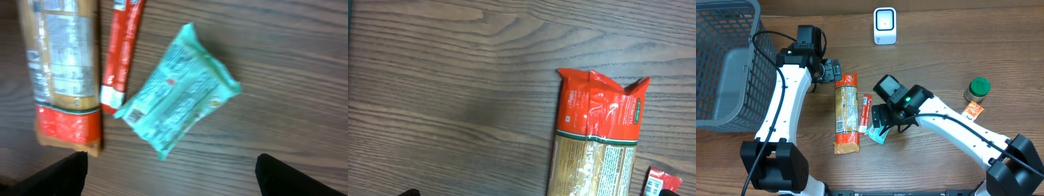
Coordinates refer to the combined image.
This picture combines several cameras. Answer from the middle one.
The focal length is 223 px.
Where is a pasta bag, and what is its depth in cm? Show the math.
Position in the image: (596, 170)
Opposite edges: (552, 156), (633, 165)
Size in the image = sqrt((633 - 552)**2 + (165 - 156)**2) = 81 px
True size ~ 8.2 cm
Depth = focal length * true size / size in the image = 223 * 8.2 / 81 = 22.6 cm
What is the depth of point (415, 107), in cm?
24.9
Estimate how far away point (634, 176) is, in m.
0.251
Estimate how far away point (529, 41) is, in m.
0.237
